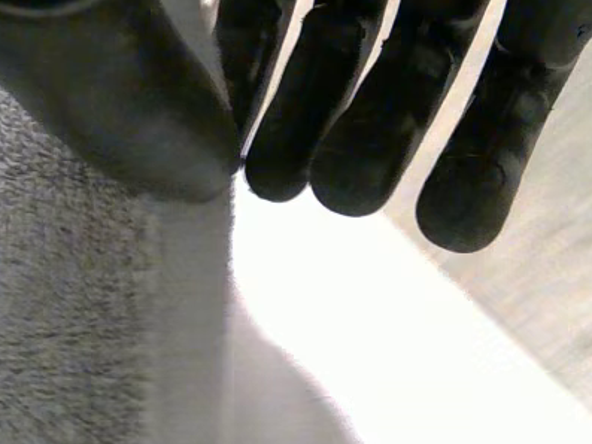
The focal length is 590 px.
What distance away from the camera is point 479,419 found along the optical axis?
0.562m

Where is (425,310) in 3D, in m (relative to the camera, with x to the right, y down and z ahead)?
(0.149, 0.103, 0.678)

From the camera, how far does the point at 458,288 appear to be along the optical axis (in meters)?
0.752

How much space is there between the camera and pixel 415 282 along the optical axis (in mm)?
725

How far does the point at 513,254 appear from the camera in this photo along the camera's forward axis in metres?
0.716

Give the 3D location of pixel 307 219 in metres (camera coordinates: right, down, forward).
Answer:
(0.014, -0.002, 0.688)

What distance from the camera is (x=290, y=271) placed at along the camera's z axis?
22.31 inches

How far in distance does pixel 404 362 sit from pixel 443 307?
0.167m

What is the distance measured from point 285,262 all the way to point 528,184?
1.078 ft

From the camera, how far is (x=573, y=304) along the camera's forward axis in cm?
67.6

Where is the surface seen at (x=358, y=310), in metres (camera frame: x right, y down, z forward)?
(0.063, 0.090, 0.595)

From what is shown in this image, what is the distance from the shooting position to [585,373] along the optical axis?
665 mm

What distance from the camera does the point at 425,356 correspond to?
59.3cm

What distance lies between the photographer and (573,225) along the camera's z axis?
68.1 centimetres
